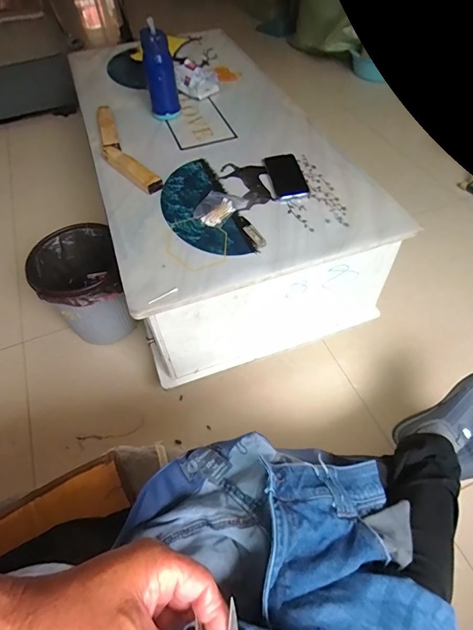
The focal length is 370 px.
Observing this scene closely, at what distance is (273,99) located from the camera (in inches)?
46.65

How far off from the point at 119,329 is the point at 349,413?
67.2cm

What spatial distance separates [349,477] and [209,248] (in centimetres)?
48.3

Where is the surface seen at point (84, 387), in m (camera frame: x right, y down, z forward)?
(-0.419, 0.198, 1.030)

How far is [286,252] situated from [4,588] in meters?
0.630

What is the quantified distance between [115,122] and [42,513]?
98.6 centimetres

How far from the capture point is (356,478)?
47.7 cm

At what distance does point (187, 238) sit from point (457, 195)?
1.222 meters

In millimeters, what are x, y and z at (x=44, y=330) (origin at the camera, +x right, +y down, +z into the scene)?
(-577, 48, 1126)

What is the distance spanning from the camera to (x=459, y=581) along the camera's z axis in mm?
796

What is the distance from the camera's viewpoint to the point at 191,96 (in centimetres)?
114.0

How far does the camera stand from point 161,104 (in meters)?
1.047

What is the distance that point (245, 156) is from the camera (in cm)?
93.7

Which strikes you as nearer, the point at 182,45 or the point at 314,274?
the point at 314,274

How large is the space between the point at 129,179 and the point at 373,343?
795 mm

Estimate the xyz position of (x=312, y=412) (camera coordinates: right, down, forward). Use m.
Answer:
(0.201, 0.259, 0.991)

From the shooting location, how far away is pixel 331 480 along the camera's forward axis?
0.447 m

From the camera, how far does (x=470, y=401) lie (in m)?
0.705

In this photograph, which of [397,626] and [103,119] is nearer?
[397,626]

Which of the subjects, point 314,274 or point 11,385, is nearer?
point 314,274

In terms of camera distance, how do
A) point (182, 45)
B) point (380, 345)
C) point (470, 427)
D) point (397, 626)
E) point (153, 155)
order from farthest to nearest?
point (182, 45), point (380, 345), point (153, 155), point (470, 427), point (397, 626)

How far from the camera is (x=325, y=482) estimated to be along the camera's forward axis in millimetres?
440

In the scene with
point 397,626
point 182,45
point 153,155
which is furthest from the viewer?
point 182,45
